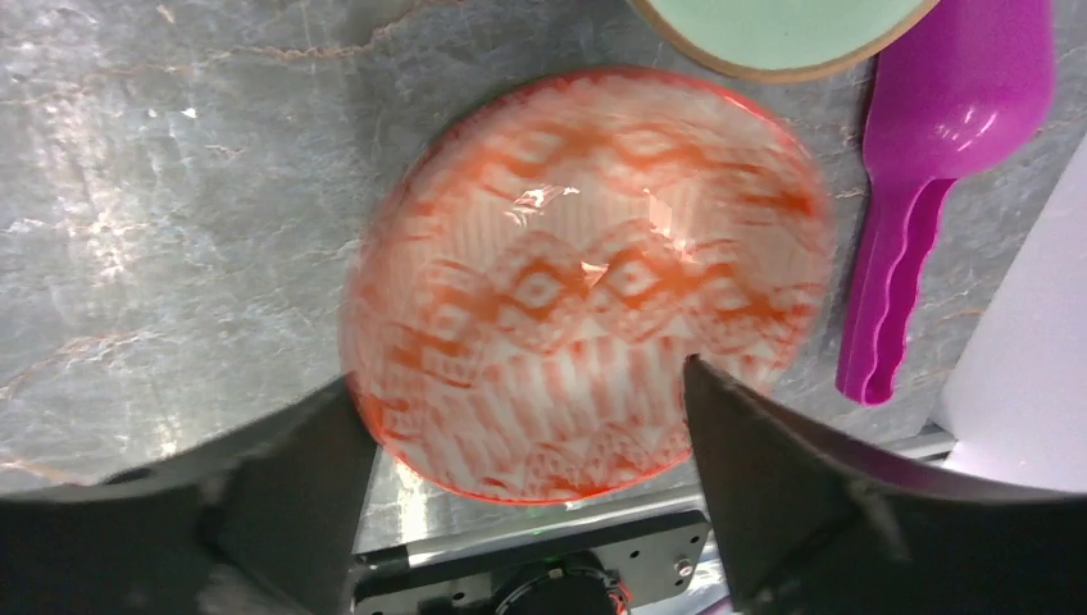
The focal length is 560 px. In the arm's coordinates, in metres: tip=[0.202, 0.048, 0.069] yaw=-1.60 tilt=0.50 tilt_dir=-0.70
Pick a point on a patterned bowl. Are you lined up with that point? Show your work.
Patterned bowl: at (530, 391)
Where the gripper would land: (479, 274)
Error right in the image ≈ 0.000 m
Error up in the image ≈ -0.010 m
Image right, in the arm's axes = (cos(yaw), sin(yaw)) = (cos(-1.60), sin(-1.60)) = (-0.029, -1.000)
Image up, in the arm's axes = (-sin(yaw), cos(yaw)) = (1.000, -0.029)
Move = error right × image right + error up × image up = 0.000 × (-0.029, -1.000) + (-0.010) × (1.000, -0.029) = (-0.010, 0.000) m
New position = tip + move = (0.202, 0.048) + (-0.010, 0.000) = (0.192, 0.048) m
Distance to move = √((-0.010)² + 0.000²) = 0.010 m
Lined up (within 0.02 m)? 0.010 < 0.02, so yes
